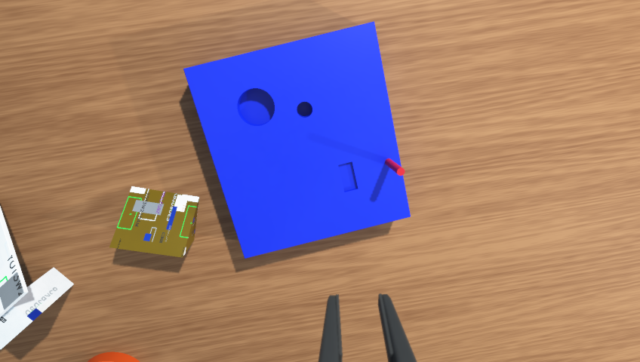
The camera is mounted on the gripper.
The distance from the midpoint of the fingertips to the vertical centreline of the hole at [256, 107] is 7.0 centimeters.
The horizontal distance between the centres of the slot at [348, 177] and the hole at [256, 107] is 12.3 centimeters.
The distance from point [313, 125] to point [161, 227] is 21.0 centimeters.
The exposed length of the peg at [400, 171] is 4.8 centimeters.
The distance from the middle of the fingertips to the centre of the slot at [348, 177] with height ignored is 5.3 centimeters.
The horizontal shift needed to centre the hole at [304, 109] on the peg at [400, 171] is 10.7 centimeters.
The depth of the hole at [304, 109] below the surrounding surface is 2.1 centimeters.
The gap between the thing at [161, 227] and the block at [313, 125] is 4.1 centimeters.
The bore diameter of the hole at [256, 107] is 3.8 centimeters.
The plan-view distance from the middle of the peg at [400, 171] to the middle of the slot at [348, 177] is 4.7 centimeters.
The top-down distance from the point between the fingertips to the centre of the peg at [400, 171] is 8.6 centimeters.
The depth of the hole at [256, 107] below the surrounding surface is 1.7 centimeters.
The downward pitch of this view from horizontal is 75°.
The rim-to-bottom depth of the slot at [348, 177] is 0.4 centimeters.
